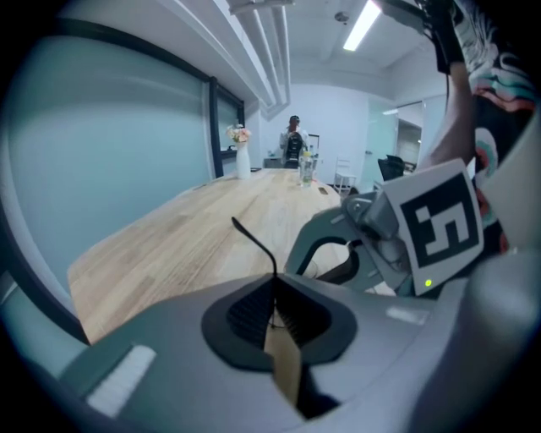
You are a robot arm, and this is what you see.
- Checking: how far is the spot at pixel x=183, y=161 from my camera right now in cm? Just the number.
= 91.9
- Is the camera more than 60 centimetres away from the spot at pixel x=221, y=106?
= yes
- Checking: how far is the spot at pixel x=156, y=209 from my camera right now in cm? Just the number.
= 43.2
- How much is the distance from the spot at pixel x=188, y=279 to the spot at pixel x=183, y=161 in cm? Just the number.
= 110.9
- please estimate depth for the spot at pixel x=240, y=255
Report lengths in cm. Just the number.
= 21.9
